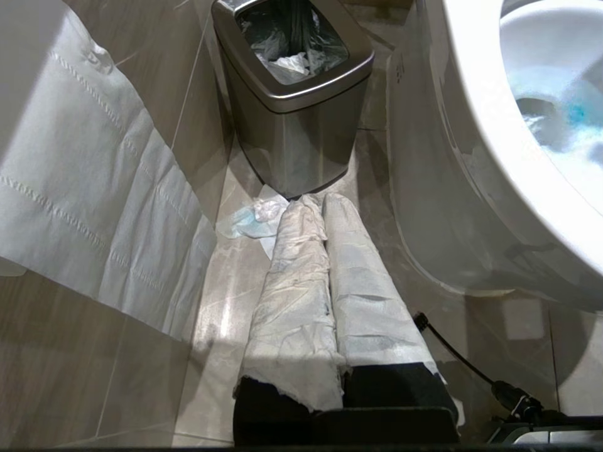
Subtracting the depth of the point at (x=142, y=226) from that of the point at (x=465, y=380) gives 45.2 centimeters.
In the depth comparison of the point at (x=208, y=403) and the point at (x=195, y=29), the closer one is the point at (x=195, y=29).
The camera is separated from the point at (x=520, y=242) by 38.2 centimeters.
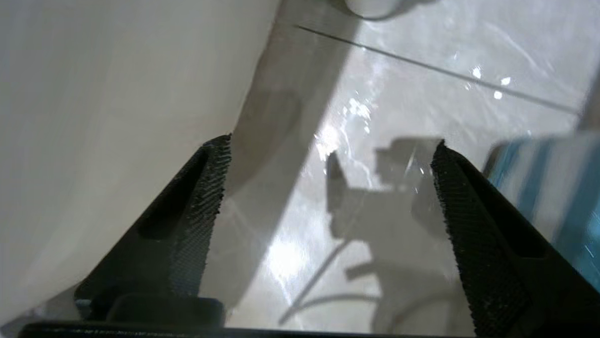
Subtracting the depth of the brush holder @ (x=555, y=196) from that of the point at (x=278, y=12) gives 16.0 centimeters.
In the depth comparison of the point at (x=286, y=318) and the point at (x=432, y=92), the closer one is the point at (x=432, y=92).
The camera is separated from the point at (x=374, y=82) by 30.3 centimeters.
